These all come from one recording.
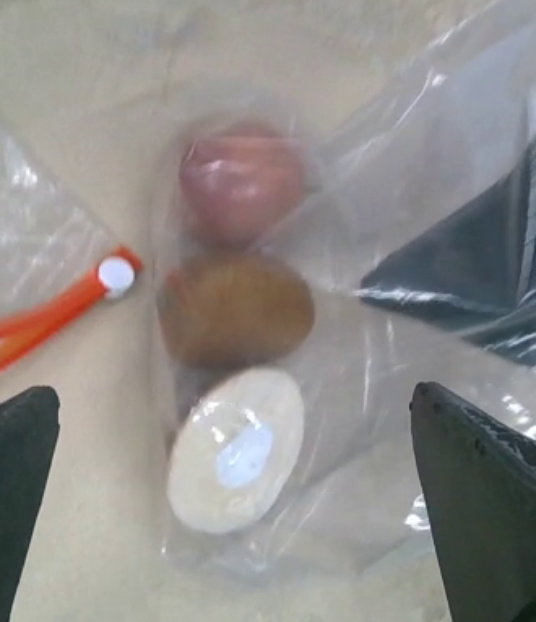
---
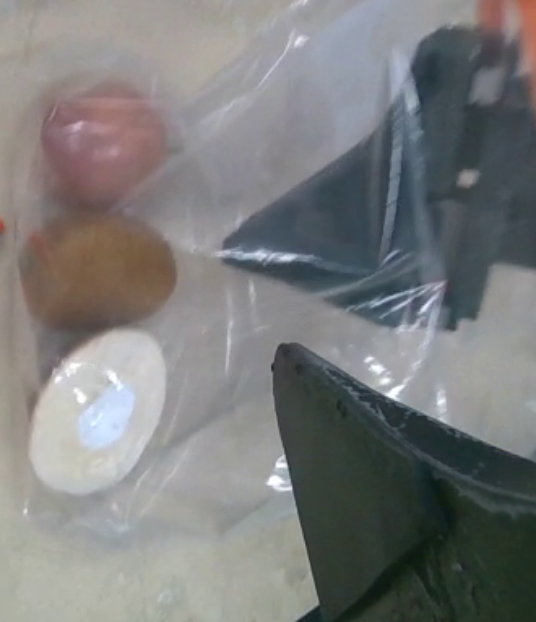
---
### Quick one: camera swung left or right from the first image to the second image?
right

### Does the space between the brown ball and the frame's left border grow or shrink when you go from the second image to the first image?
grow

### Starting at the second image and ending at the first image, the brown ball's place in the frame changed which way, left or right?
right

